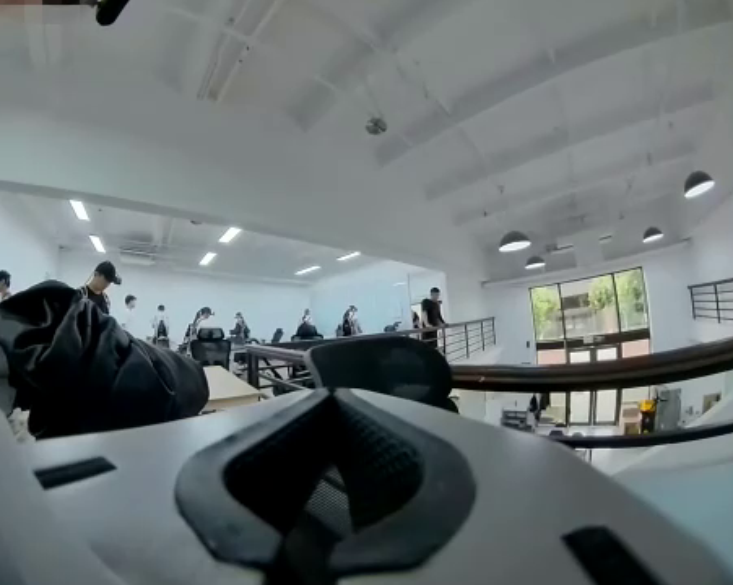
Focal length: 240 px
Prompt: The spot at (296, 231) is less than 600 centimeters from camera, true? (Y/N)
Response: Y.

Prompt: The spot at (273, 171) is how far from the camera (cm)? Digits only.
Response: 228.6

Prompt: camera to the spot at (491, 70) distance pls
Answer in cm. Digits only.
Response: 197.9

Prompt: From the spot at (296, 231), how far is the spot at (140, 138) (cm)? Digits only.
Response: 174.3

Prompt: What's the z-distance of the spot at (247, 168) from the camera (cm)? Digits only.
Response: 205.8

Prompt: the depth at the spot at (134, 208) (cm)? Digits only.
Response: 139.8

